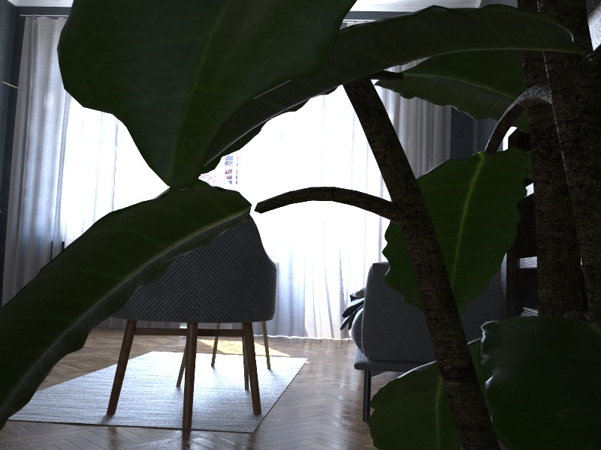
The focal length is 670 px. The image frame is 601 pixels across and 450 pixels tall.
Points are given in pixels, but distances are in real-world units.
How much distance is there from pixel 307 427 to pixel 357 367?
0.28 m

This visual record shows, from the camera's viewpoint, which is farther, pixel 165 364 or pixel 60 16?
pixel 60 16

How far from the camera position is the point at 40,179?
606cm

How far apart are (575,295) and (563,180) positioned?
49 millimetres

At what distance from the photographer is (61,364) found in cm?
366

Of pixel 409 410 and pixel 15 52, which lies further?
pixel 15 52

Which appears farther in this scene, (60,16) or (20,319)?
(60,16)

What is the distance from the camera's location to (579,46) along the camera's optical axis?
21cm

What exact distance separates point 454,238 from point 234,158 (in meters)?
5.96

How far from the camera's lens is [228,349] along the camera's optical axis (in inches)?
180

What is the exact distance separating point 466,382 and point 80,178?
20.0ft

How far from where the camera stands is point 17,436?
2129mm

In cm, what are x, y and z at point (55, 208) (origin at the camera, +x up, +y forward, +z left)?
(14, 599, 215)

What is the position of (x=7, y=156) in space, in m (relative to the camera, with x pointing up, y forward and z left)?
(0.63, 6.27, 2.70)

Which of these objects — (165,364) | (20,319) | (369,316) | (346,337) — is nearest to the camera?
(20,319)

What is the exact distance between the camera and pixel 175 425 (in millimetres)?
2304

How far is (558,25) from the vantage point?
0.64 feet

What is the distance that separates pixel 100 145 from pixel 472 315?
14.6ft

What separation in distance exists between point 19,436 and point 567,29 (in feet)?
7.45

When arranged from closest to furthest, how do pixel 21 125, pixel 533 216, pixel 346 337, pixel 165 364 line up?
pixel 533 216
pixel 165 364
pixel 346 337
pixel 21 125

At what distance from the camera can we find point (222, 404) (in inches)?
106

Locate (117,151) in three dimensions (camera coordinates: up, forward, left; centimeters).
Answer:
(65, 597, 161)

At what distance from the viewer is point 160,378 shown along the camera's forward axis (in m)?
3.29
